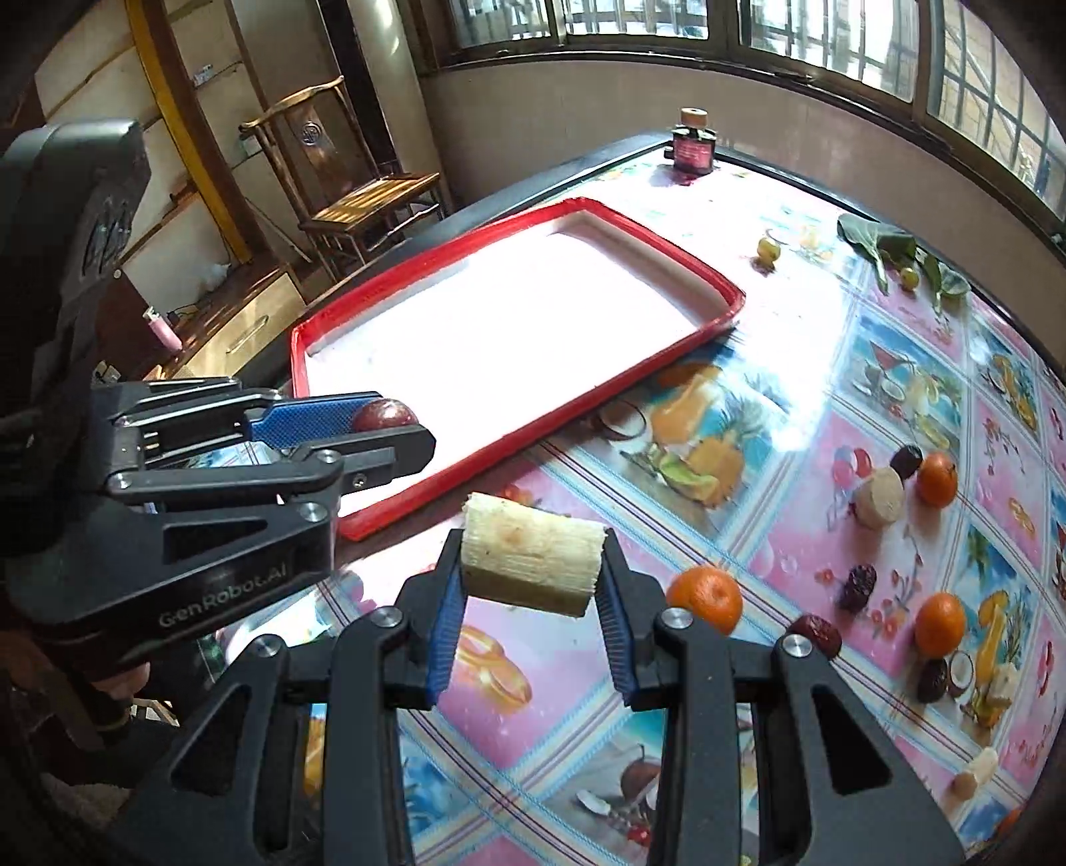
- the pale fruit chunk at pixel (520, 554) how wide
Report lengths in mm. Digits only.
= 34
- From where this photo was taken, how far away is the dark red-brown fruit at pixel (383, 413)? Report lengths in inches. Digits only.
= 5.5
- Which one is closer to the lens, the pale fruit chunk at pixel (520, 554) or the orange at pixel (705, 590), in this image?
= pale fruit chunk
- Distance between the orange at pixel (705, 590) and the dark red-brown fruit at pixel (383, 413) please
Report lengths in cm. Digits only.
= 14.2
